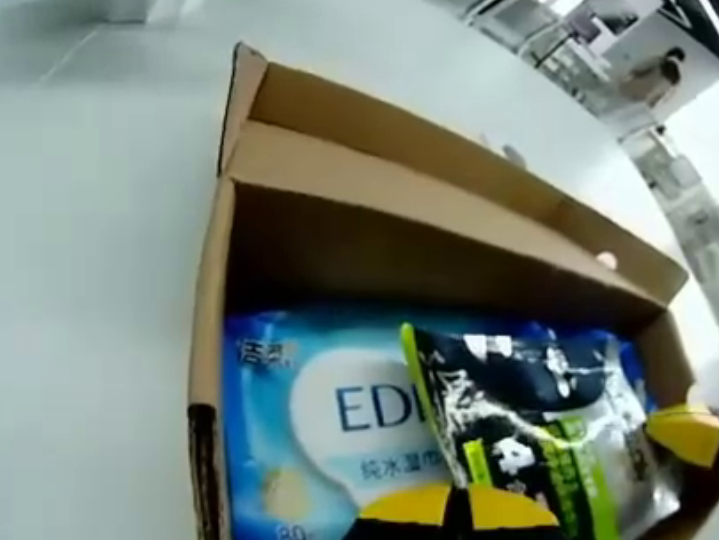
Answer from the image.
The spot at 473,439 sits 118 mm from the camera.
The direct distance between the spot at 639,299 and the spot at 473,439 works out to 169 mm.
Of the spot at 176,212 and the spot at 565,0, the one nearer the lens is the spot at 176,212.
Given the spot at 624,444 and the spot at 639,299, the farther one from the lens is the spot at 639,299.
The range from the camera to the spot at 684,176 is 3081 mm.
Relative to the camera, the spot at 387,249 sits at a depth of 138 mm.
